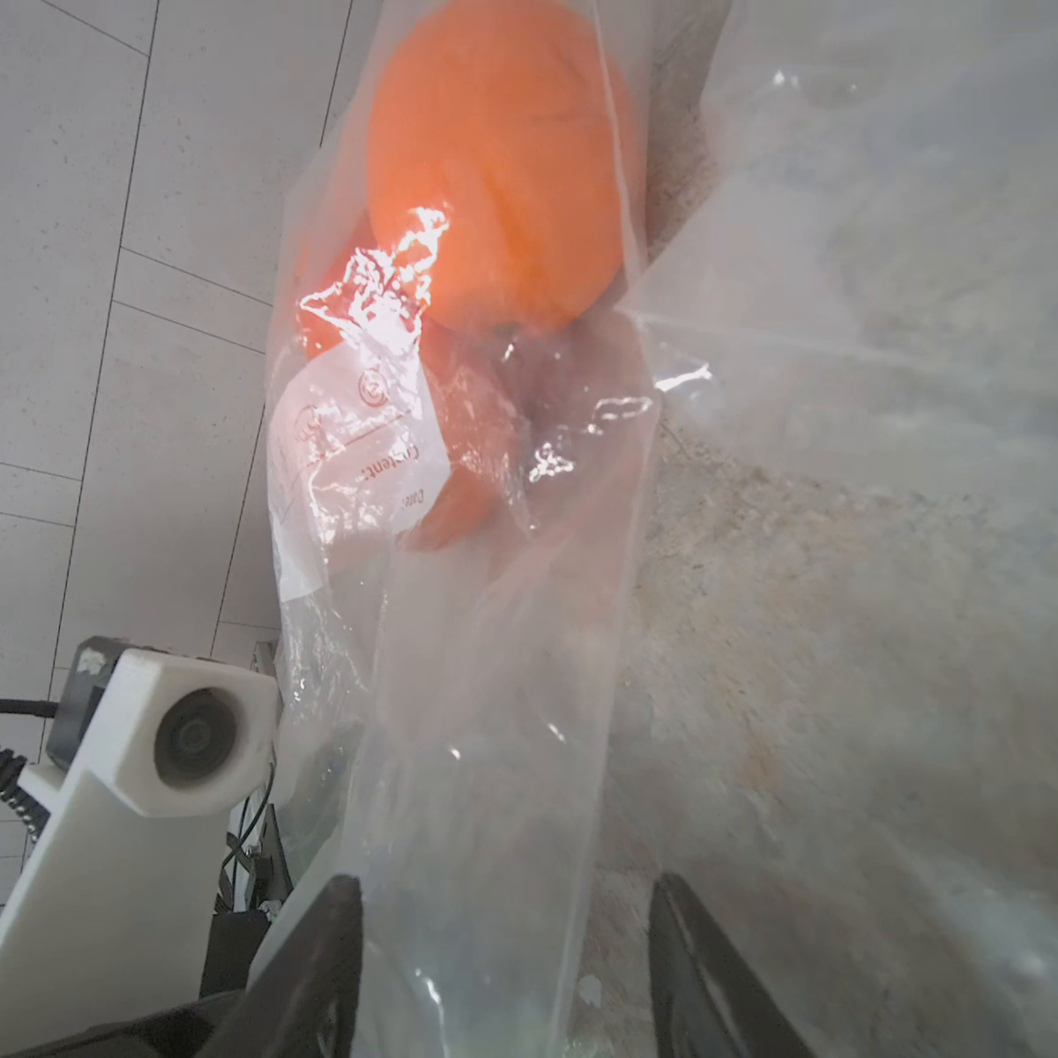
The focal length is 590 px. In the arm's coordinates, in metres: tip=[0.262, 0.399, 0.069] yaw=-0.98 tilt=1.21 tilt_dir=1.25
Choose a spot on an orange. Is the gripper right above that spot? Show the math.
Orange: at (496, 141)
Spot straight below the gripper: (742, 869)
Offset right in the picture ≈ 0.005 m, after correcting for the viewing angle (in raw pixels, the point is left of the landing spot)
Offset up in the picture ≈ 0.149 m
Picture right, in the arm's axes = (cos(yaw), sin(yaw)) = (cos(-0.98), sin(-0.98)) = (0.557, -0.830)
Picture up, in the arm's axes = (-sin(yaw), cos(yaw)) = (0.830, 0.557)
Move = offset right × picture right + offset up × picture up = 0.005 × (0.557, -0.830) + 0.149 × (0.830, 0.557) = (0.126, 0.079) m
New position = tip + move = (0.262, 0.399) + (0.126, 0.079) = (0.388, 0.478) m
Length of the move = √(0.126² + 0.079²) = 0.149 m
Lined up (within 0.02 m)? 0.149 ≥ 0.02, so no
